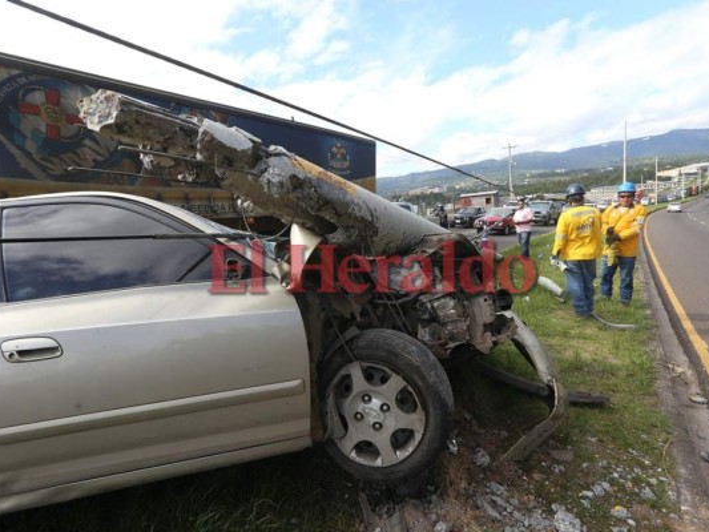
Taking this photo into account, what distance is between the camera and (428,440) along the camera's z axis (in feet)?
7.48

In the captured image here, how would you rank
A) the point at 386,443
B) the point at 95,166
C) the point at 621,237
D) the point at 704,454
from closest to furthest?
the point at 386,443 < the point at 704,454 < the point at 95,166 < the point at 621,237

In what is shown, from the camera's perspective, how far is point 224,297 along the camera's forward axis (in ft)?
7.40

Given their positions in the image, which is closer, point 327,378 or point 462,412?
point 327,378

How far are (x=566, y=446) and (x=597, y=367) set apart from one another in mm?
1470

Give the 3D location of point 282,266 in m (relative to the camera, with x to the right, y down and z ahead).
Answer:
(-0.36, 0.00, 2.43)

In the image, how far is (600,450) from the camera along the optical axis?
2.84 m

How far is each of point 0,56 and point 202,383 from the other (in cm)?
402

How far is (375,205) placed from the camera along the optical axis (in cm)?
275

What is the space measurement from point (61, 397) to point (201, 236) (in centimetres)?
86

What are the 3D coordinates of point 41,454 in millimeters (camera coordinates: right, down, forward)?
(-1237, 746, 1972)

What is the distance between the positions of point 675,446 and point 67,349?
3.33 m

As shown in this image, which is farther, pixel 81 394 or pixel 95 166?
pixel 95 166

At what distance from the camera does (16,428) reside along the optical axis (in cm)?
192

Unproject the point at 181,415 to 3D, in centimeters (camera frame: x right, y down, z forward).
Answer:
(-73, 63, 209)

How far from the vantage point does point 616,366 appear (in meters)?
4.10

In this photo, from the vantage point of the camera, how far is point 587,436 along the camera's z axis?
9.74ft

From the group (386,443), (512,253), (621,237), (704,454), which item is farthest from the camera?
(512,253)

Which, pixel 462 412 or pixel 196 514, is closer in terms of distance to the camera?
pixel 196 514

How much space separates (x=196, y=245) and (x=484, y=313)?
5.27 feet

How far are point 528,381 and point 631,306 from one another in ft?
12.3

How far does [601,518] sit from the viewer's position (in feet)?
7.57

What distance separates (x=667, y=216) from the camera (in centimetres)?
4278
